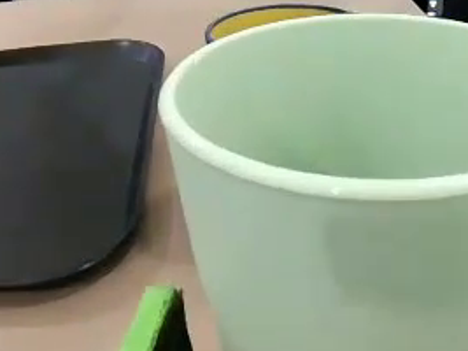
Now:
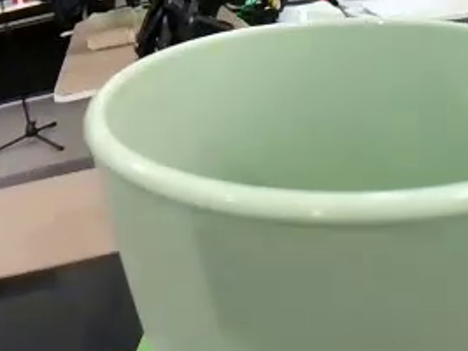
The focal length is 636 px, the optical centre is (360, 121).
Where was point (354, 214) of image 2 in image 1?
moved
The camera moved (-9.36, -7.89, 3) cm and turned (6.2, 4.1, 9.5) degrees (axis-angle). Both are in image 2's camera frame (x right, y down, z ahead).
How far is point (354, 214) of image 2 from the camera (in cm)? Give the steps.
In image 1: it moved, so can't triangulate
Estimated depth ~ 6.1 cm
